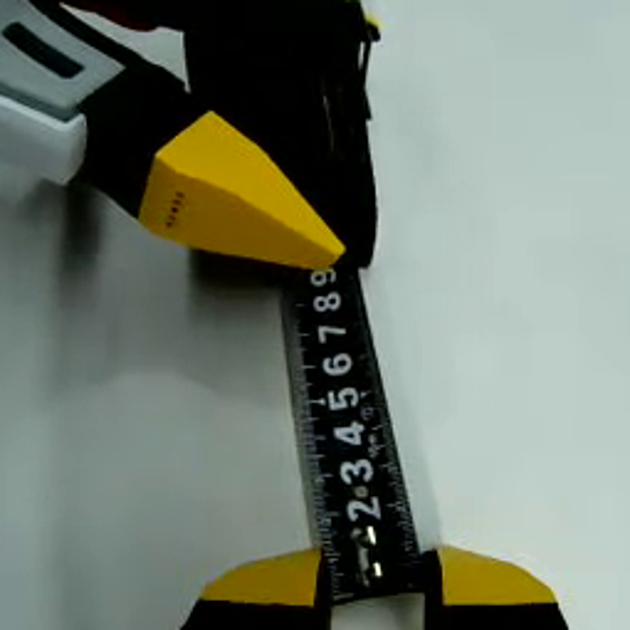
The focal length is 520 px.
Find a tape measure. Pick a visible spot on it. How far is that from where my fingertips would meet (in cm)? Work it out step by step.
Where the fingertips would meet: at (393, 530), depth: about 12.5 cm
Tape measure: at (359, 502), depth: about 10.9 cm
Ahead = object depth - fingertip depth = 10.9 - 12.5 = -1.6 cm
Right of the fingertips: about -0.8 cm
Down from the fingertips: about -1.5 cm
Total distance = sqrt(ahead^2 + right^2 + down^2) = sqrt((-1.6)^2 + (-0.8)^2 + (-1.5)^2) = 2.3 cm
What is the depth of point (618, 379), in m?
0.139
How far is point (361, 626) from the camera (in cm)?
11.4
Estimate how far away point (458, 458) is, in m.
0.133
